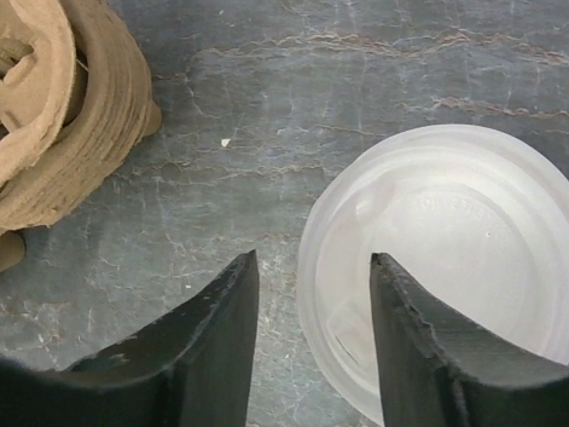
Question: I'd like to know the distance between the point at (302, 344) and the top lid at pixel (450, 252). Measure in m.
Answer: approx. 0.100 m

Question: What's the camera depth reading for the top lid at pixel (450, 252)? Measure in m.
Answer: approx. 0.167 m

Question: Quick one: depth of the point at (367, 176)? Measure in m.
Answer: approx. 0.173 m

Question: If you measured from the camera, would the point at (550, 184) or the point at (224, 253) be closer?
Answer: the point at (550, 184)

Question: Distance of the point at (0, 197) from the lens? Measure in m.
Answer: approx. 0.215 m

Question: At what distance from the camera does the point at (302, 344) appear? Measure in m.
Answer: approx. 0.242 m

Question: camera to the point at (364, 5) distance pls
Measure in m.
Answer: approx. 0.239 m

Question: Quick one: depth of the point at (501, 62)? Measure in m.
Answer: approx. 0.217 m

